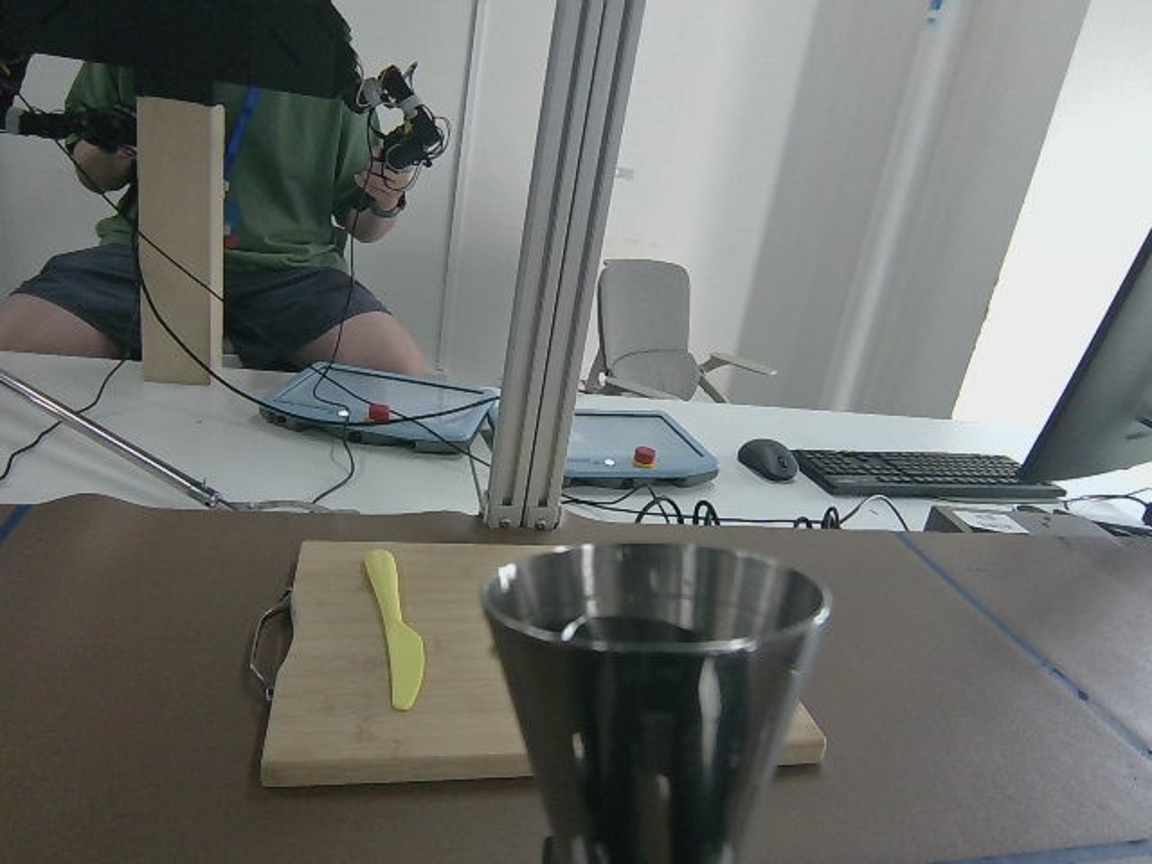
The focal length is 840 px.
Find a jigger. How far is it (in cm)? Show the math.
Position in the image: (657, 657)
Opposite edges: (513, 703), (796, 703)
Size in pixels = 796 − 513 = 283 px
True size ≈ 6.5 cm
Depth = focal length × true size ÷ size in pixels = 840 × 6.5 ÷ 283 = 19.3 cm
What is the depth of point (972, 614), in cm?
73.1
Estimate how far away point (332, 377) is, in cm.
126.4
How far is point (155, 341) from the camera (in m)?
1.22
